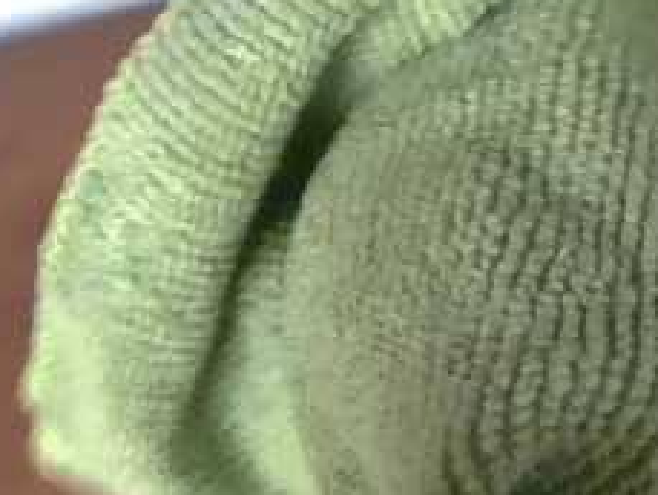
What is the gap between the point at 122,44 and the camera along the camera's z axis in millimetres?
475

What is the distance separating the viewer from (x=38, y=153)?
0.47 metres

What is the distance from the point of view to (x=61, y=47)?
0.49 meters

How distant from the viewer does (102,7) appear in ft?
1.59

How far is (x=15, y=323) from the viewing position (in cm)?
44.9

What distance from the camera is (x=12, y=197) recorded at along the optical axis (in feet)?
1.54
